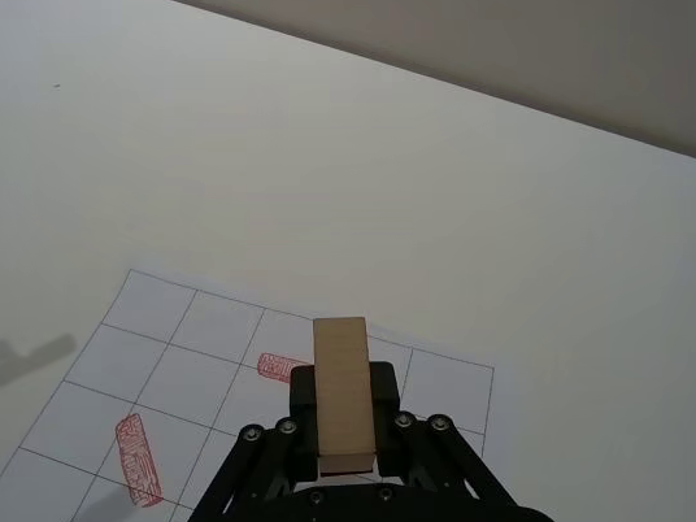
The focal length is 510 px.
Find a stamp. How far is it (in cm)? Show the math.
Pixel: (135, 452)
Endpoints: (124, 419), (150, 506)
Size in the image = √((150 − 124)² + (506 − 419)²) = 91 px
Actual size ≈ 4.0 cm
Distance from the camera = focal length × actual size / size in the image = 510 × 4.0 / 91 = 22.4 cm
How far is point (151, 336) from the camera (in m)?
0.259
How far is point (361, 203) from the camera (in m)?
0.315
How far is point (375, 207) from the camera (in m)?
0.313
